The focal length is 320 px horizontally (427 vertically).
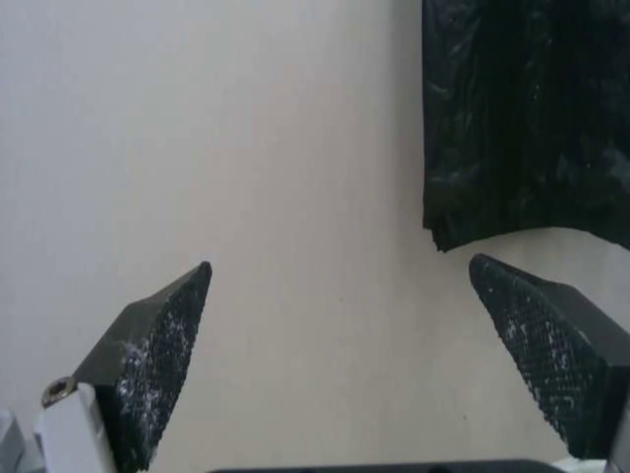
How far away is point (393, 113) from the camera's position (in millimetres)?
441

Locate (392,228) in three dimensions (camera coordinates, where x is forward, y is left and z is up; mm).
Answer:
(473, -116, 13)

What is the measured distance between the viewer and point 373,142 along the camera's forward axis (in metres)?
0.450

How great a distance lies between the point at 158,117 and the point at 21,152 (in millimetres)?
225

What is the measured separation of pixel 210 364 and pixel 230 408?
2.75 inches

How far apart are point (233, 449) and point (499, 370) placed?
0.457 meters

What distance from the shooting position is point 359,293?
49.5 cm

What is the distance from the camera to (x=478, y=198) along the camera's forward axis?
404mm

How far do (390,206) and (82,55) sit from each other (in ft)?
1.542

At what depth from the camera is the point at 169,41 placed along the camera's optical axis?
0.438 metres

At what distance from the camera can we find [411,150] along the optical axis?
450 mm

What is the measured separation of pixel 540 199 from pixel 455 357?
8.38 inches

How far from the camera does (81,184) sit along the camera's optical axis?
1.595ft

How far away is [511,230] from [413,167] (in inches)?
5.84

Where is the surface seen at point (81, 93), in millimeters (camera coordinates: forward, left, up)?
(460, 340, 160)

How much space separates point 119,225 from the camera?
495 mm

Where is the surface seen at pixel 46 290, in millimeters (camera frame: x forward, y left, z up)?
(525, 446, -62)

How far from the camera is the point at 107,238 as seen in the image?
1.643 feet
